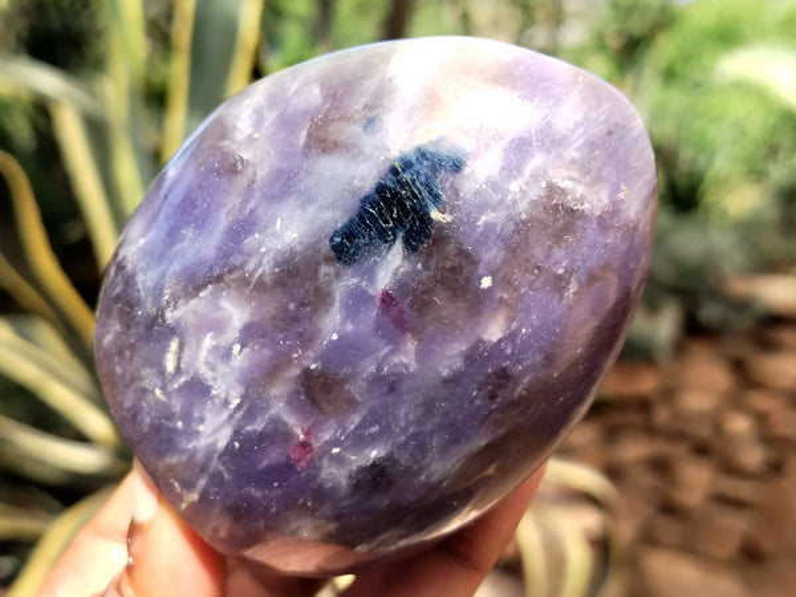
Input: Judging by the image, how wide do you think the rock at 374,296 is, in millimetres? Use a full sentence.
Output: Side to side, the width of the rock at 374,296 is about 68 mm.
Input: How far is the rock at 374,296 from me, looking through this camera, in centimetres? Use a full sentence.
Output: The estimated depth of the rock at 374,296 from the camera is 15.9 cm.
